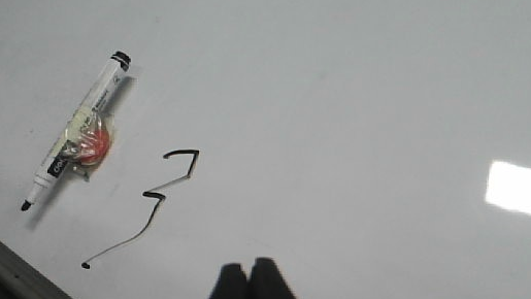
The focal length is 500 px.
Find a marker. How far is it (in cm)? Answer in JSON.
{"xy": [112, 74], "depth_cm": 39.8}
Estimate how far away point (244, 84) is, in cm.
36.5
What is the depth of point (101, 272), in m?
0.339
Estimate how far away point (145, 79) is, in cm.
41.1
